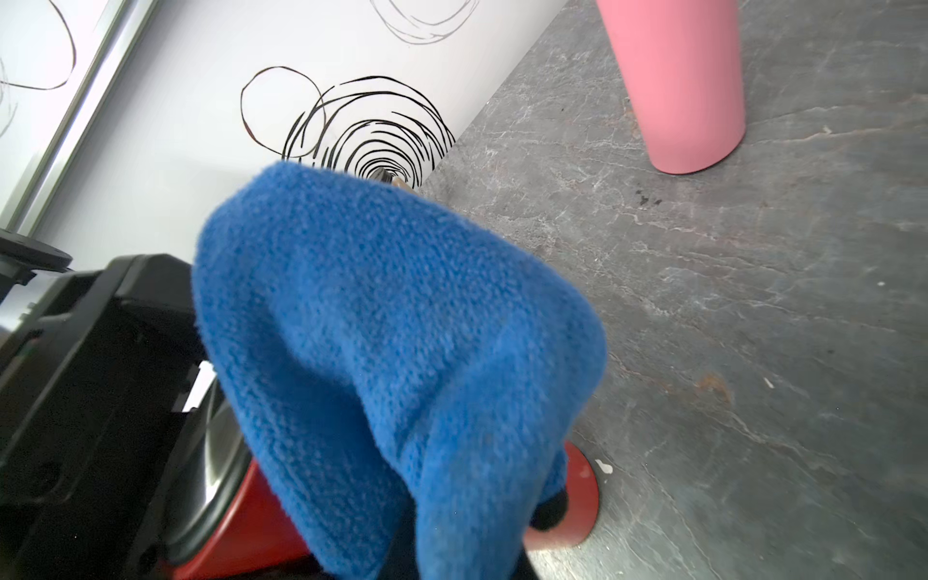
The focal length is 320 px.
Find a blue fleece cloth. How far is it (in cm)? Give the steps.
Pixel: (407, 353)
Endpoints: (314, 554), (436, 204)
Size in pixels = √((436 - 314)² + (554 - 204)²) = 371 px
Actual size ≈ 7.7 cm
Distance from the camera = focal length × actual size / size in pixels = 320 × 7.7 / 371 = 6.6 cm
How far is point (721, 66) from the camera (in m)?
0.202
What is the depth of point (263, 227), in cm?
6.4
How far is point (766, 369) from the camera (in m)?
0.187
